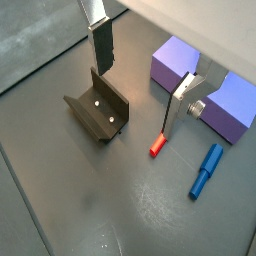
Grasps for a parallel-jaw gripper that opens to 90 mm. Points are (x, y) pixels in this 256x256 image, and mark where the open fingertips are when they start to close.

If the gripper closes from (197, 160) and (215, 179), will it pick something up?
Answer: Yes

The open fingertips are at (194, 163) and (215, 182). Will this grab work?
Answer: Yes

